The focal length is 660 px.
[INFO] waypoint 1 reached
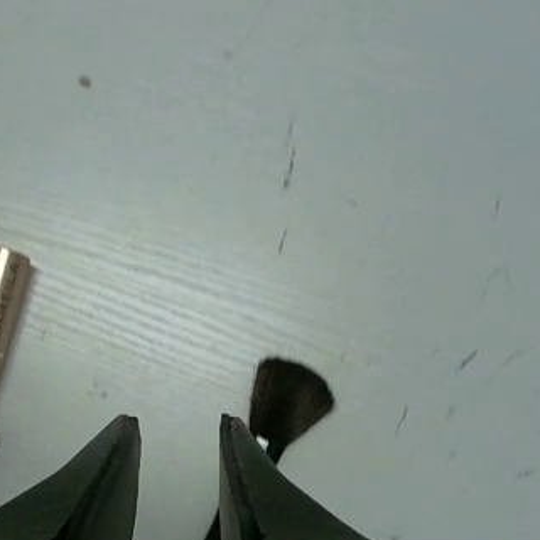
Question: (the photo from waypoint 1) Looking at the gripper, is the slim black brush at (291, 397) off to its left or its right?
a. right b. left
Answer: a

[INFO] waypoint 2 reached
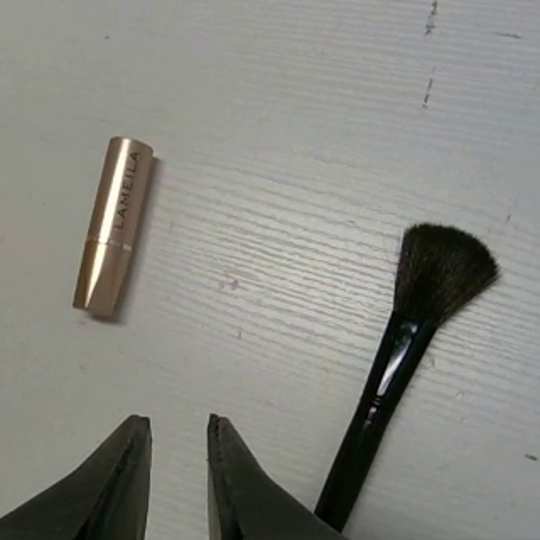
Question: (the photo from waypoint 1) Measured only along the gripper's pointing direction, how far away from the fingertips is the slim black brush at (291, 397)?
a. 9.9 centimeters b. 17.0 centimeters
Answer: a

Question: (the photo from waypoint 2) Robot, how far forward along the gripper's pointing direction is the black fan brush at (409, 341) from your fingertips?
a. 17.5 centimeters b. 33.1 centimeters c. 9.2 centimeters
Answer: c

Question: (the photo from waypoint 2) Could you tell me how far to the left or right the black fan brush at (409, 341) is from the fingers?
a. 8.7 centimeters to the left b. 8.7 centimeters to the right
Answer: b

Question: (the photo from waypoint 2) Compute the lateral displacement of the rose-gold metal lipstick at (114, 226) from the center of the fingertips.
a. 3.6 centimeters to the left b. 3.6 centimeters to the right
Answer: a

